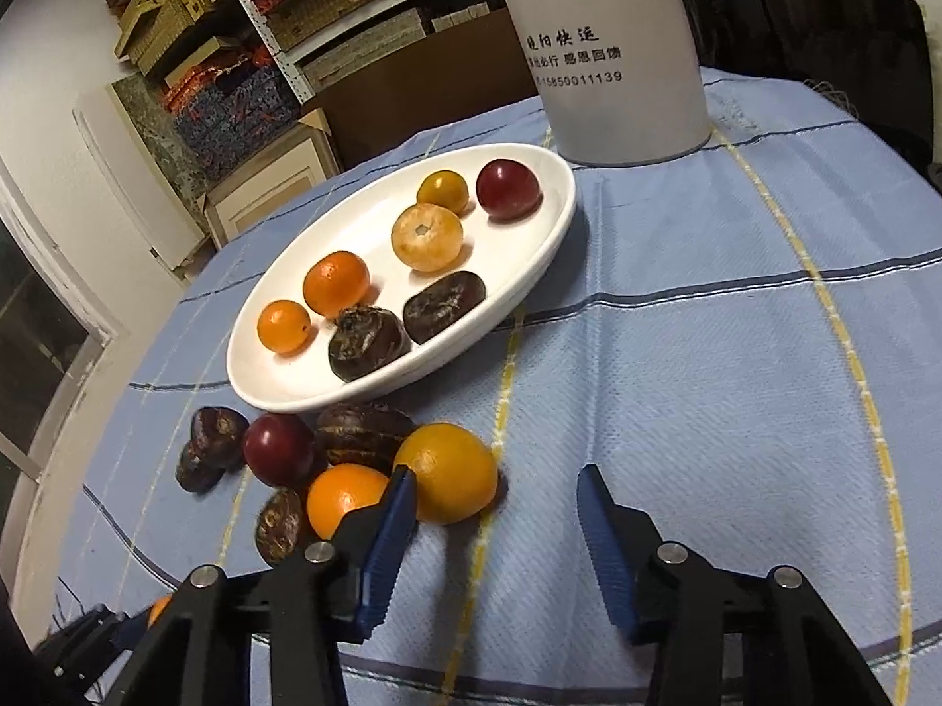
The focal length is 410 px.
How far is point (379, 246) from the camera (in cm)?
30.2
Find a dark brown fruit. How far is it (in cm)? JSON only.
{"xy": [368, 340], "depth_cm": 18.5}
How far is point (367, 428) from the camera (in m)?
0.15
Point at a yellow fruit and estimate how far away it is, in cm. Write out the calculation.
Location: (453, 465)
Edges: (428, 424), (468, 516)
Size in the image = sqrt((468 - 428)^2 + (516 - 424)^2) = 100 px
Real size ≈ 3.4 cm
Distance from the camera = focal length * real size / size in the image = 410 * 3.4 / 100 = 13.9 cm
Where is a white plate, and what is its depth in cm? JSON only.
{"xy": [375, 212], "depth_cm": 32.9}
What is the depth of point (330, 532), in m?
0.14
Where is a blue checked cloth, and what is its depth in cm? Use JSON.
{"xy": [681, 358], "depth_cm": 15.6}
